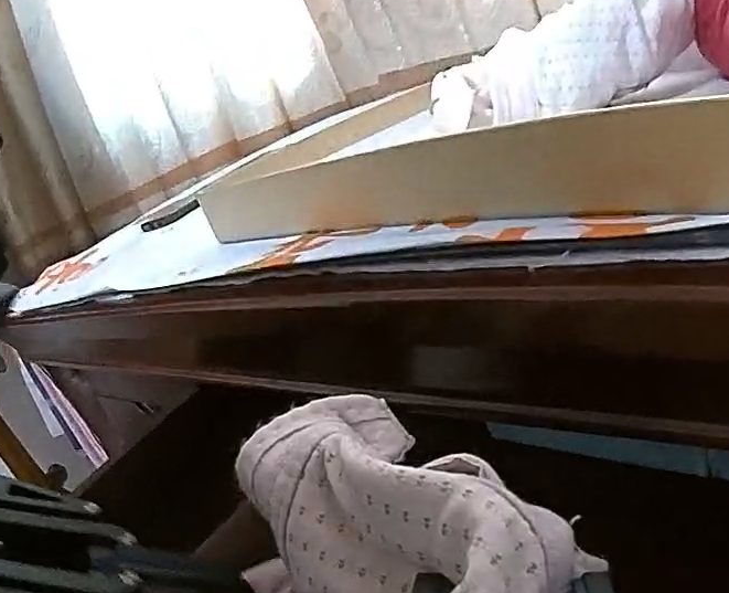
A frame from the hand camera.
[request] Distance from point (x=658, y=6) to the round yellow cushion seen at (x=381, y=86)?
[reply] This photo doesn't show any round yellow cushion.
[request] How much further away from here is point (x=593, y=31) than point (x=534, y=415)?
[reply] roughly 2.7 in
